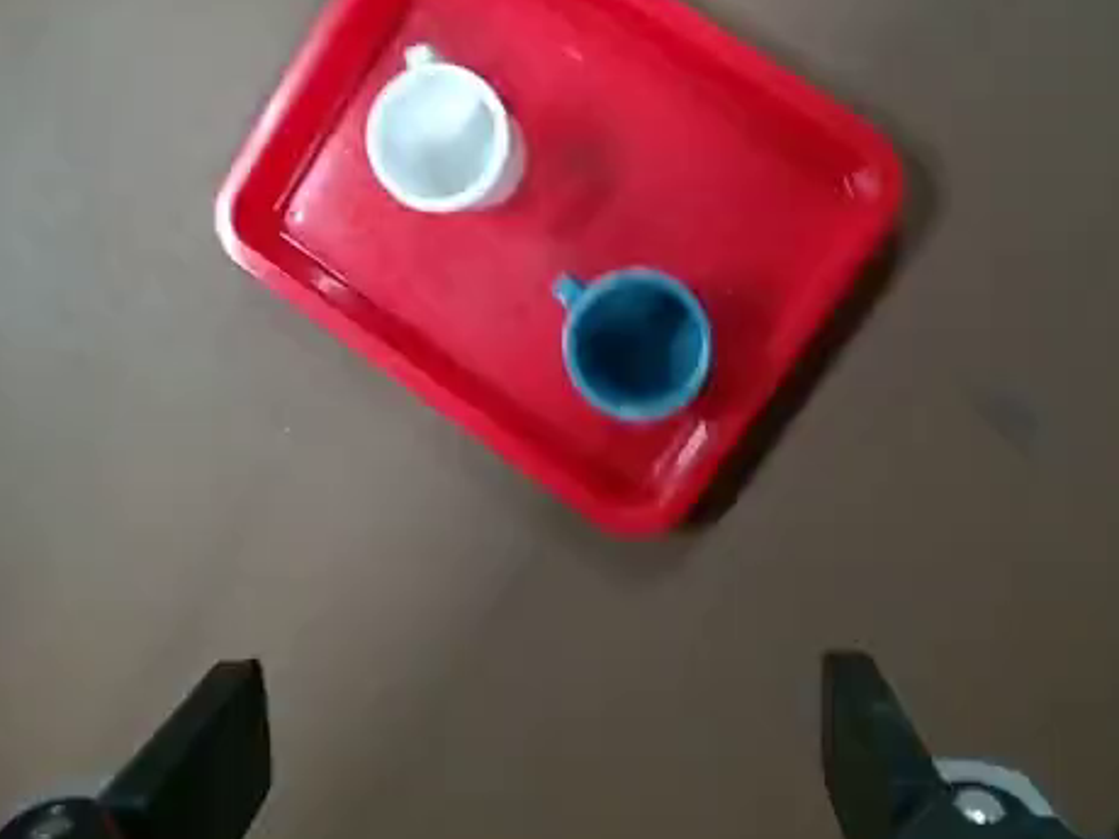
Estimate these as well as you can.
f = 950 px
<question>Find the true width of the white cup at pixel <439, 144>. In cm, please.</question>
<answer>9.0 centimeters wide.</answer>
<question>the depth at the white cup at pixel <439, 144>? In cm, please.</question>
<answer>Somewhere near 50.8 centimeters.</answer>
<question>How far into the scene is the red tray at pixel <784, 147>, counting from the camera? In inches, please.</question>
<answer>Roughly 21.0 inches.</answer>
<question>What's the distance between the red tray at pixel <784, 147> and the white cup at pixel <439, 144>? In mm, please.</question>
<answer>193 millimeters</answer>
